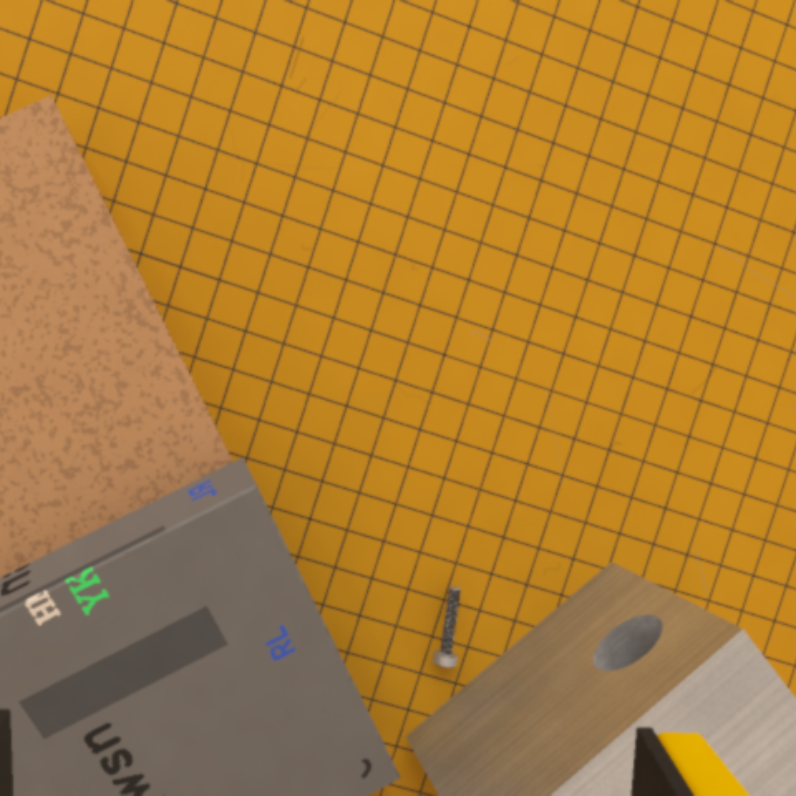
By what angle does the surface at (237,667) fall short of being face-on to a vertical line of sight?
approx. 18°
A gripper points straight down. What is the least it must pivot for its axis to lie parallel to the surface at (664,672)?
approx. 0°
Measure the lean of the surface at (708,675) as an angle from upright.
approx. 90°
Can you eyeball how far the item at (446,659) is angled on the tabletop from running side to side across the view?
approx. 82°
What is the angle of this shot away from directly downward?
approx. 13°
